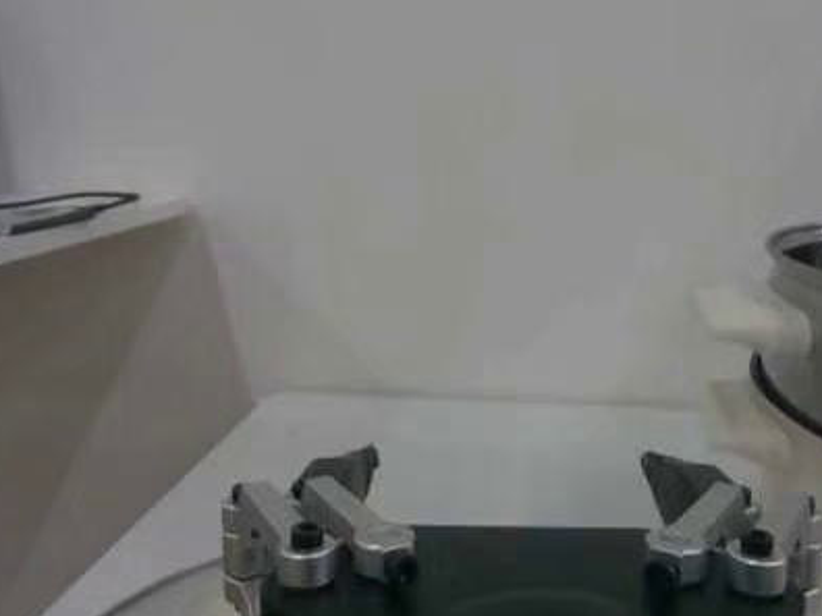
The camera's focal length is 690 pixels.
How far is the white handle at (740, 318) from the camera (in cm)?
32.1
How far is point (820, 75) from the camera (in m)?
0.610
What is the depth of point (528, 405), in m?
0.692
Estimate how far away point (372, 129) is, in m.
0.666
